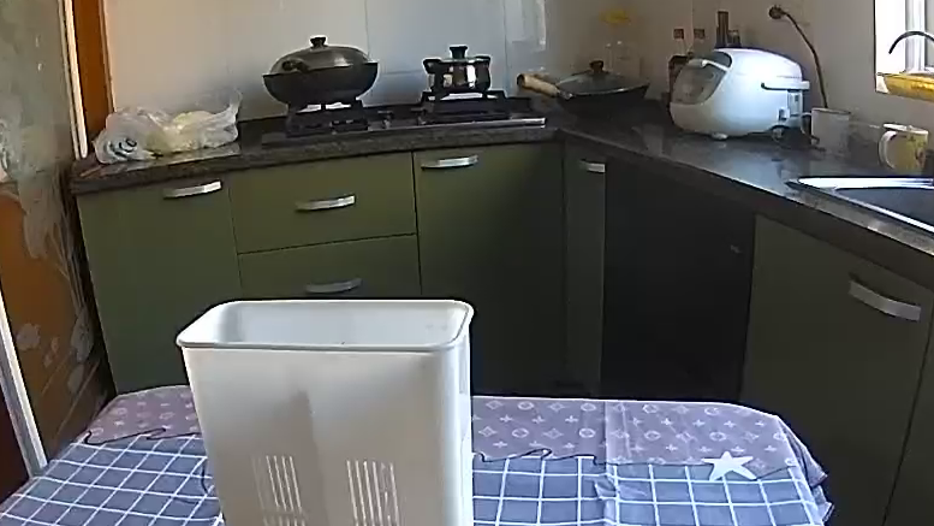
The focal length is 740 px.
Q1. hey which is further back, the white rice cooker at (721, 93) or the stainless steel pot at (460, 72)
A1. the stainless steel pot

